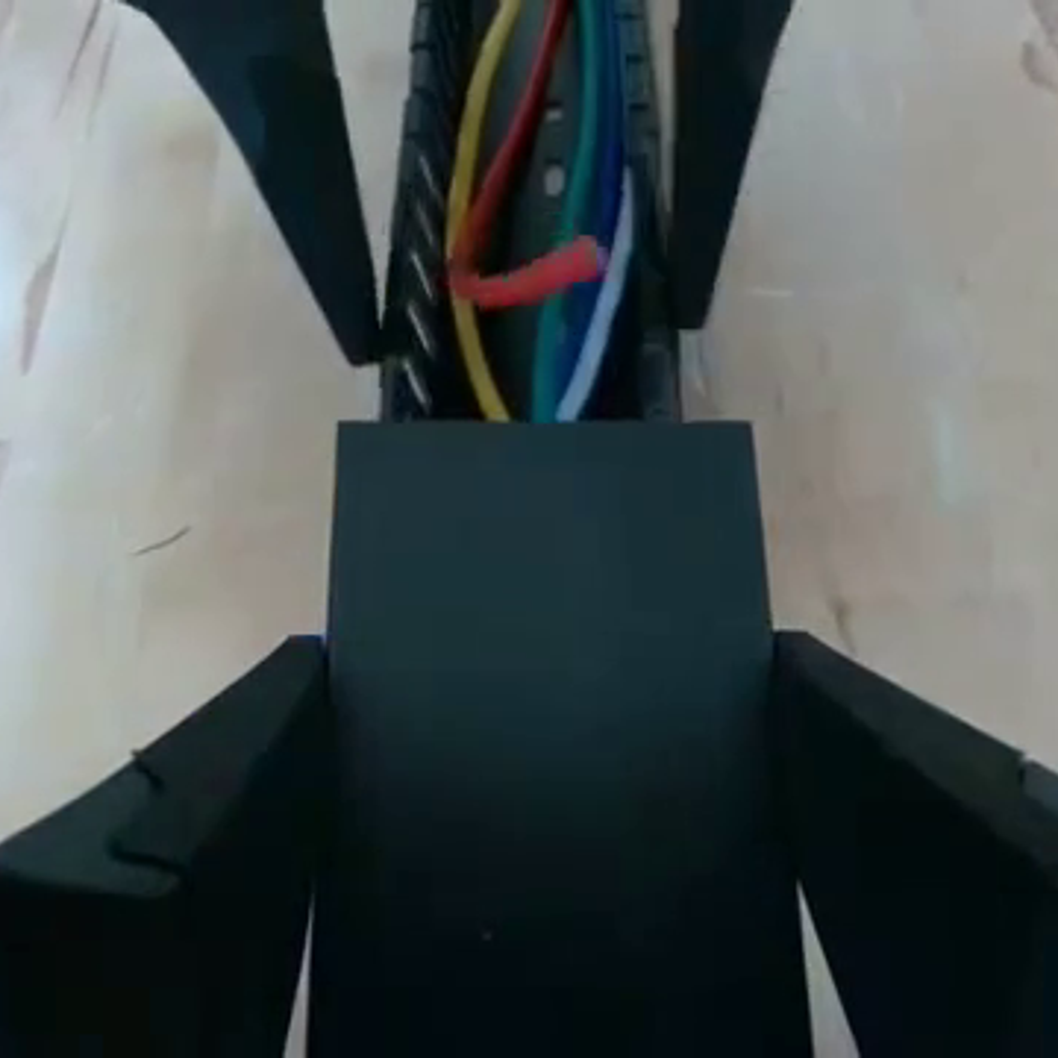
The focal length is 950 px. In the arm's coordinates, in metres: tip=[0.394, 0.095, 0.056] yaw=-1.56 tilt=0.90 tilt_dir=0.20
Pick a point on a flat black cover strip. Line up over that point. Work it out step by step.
Flat black cover strip: pixel (542, 677)
Spot straight below the gripper: (563, 687)
Offset right in the picture ≈ 0.000 m
Offset up in the picture ≈ -0.003 m
Picture right, in the arm's axes = (cos(yaw), sin(yaw)) = (cos(-1.56), sin(-1.56)) = (0.011, -1.000)
Picture up, in the arm's axes = (-sin(yaw), cos(yaw)) = (1.000, 0.011)
Move = offset right · picture right + offset up · picture up = 0.000 · (0.011, -1.000) + (-0.003) · (1.000, 0.011) = (-0.003, 0.000) m
New position = tip + move = (0.394, 0.095) + (-0.003, 0.000) = (0.391, 0.095) m
Distance to move = √((-0.003)² + 0.000²) = 0.003 m
Lined up to begin with (within 0.02 m)? 0.003 < 0.02, so yes
